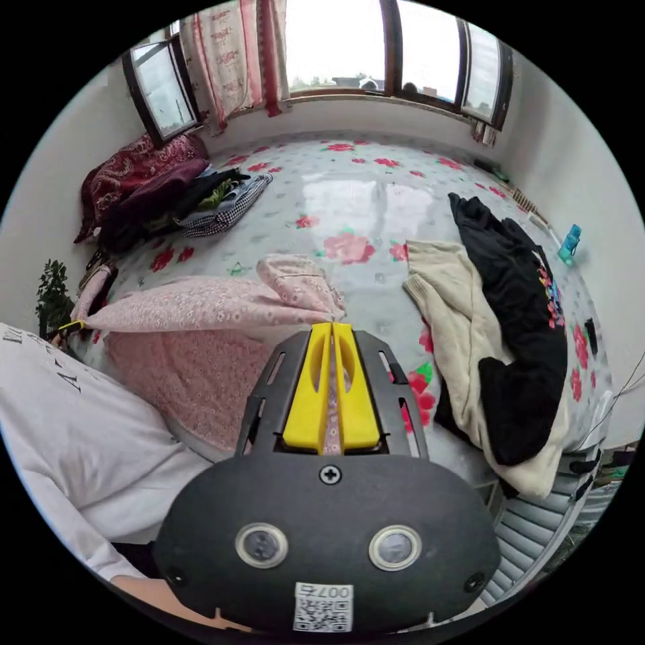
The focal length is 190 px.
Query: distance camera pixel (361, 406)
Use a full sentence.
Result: The z-distance from the camera to pixel (361, 406) is 2.7 inches.
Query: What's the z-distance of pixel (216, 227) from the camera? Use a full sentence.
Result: The camera depth at pixel (216, 227) is 19.6 inches.
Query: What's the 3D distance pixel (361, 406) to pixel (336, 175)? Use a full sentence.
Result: The real-world distance between pixel (361, 406) and pixel (336, 175) is approximately 33.1 inches.
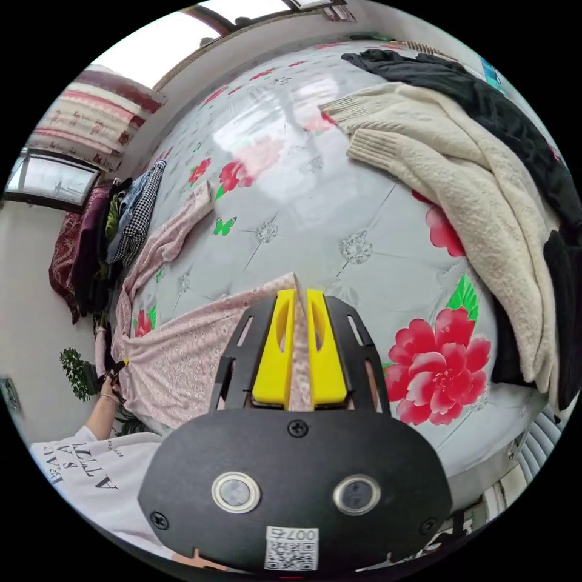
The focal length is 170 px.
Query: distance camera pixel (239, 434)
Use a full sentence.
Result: The z-distance from the camera to pixel (239, 434) is 1.6 inches.
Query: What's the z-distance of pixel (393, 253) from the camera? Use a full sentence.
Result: The camera depth at pixel (393, 253) is 5.3 inches.
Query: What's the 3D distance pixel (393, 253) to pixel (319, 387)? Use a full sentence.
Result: The real-world distance between pixel (393, 253) and pixel (319, 387) is approximately 5.2 inches.
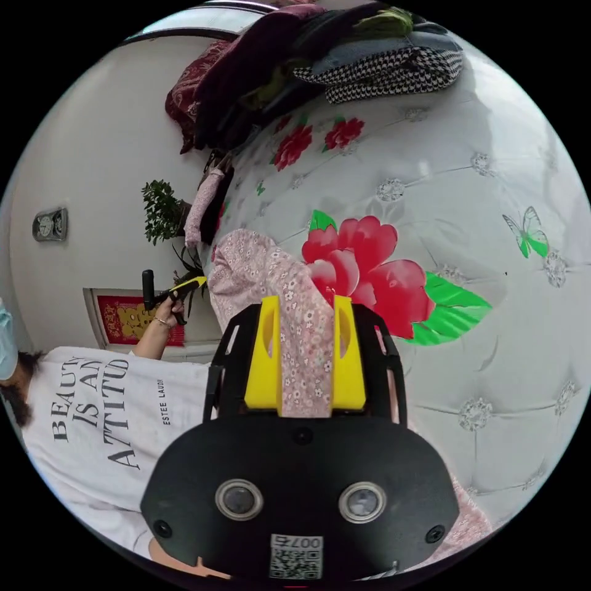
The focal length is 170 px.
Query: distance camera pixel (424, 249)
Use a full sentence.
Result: The z-distance from the camera to pixel (424, 249) is 4.4 inches.
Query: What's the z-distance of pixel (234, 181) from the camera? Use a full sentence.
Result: The camera depth at pixel (234, 181) is 20.0 inches.
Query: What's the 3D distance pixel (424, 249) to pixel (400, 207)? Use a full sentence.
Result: The real-world distance between pixel (424, 249) and pixel (400, 207) is approximately 1.8 inches.
